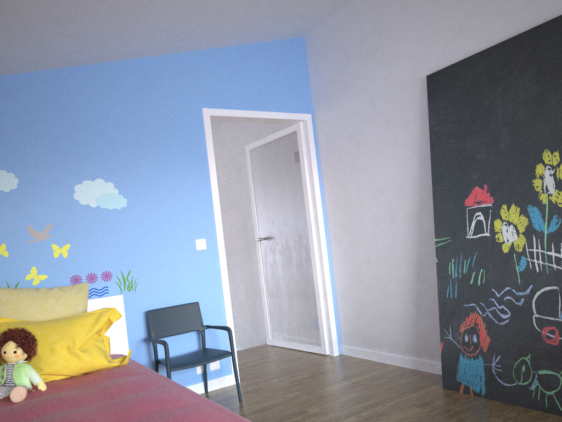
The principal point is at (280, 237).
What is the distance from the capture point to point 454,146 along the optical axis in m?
3.00

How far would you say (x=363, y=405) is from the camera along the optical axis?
2.93 m

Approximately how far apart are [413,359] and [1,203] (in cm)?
296

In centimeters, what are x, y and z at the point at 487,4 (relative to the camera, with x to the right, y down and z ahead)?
(120, -136, 283)

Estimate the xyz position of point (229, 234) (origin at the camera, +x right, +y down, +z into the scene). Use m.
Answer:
(-0.64, -0.04, 5.95)

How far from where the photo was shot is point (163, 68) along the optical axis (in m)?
3.60

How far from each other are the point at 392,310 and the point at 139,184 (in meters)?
2.09

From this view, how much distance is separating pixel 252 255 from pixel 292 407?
2645 millimetres

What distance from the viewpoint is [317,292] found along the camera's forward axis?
430 cm

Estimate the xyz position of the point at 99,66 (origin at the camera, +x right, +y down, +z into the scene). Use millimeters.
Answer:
(-1255, -1182, 3353)

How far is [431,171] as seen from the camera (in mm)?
3158

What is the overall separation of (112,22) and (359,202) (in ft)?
7.13

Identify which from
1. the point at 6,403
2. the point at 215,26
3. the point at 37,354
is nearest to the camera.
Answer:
the point at 6,403

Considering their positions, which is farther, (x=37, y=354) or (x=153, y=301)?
(x=153, y=301)

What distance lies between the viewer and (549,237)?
250cm

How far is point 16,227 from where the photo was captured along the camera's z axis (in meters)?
3.02

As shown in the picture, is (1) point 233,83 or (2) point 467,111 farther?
(1) point 233,83

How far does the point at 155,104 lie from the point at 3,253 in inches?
56.7

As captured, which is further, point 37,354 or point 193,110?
point 193,110

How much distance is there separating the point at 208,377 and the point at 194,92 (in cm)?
216

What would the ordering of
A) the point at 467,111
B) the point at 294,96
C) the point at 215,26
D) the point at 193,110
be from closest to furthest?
the point at 467,111 → the point at 215,26 → the point at 193,110 → the point at 294,96

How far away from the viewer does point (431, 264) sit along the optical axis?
132 inches

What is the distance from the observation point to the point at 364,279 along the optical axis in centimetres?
394
